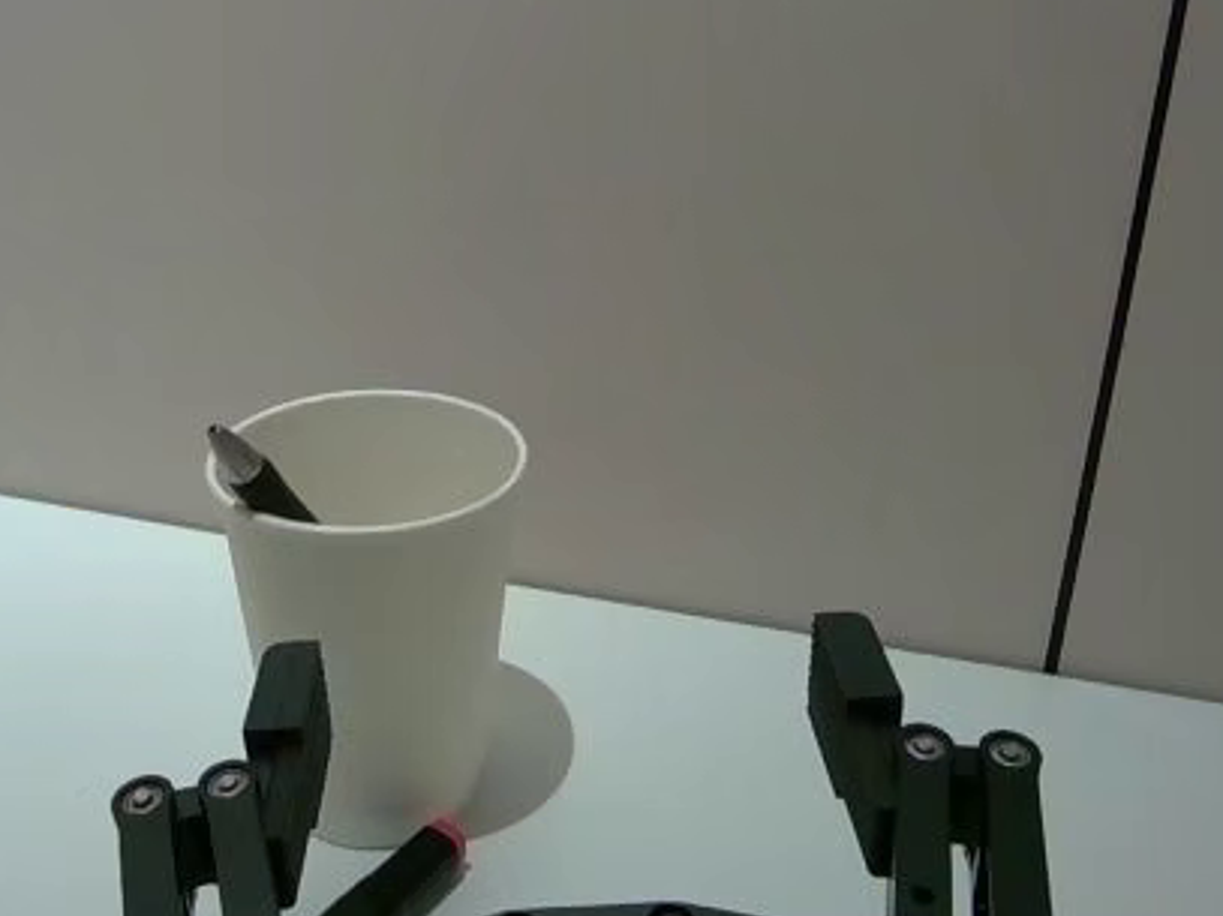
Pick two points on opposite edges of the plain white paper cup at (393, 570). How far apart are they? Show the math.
Actual span ≈ 13.3 cm
Opposite edges: (347, 390), (455, 812)
Span in the image = √((455 - 347)² + (812 - 390)²) = 436 px
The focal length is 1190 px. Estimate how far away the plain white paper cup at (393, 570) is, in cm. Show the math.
Distance = focal length · actual span / span in the image = 1190 · 13.3 / 436 = 36.3 cm
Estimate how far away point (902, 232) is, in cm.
39.1
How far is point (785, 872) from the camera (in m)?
0.356
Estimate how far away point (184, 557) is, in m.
0.501
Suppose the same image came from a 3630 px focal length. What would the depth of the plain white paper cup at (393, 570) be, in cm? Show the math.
Distance = focal length · actual span / span in the image = 3630 · 13.3 / 436 = 110.7 cm
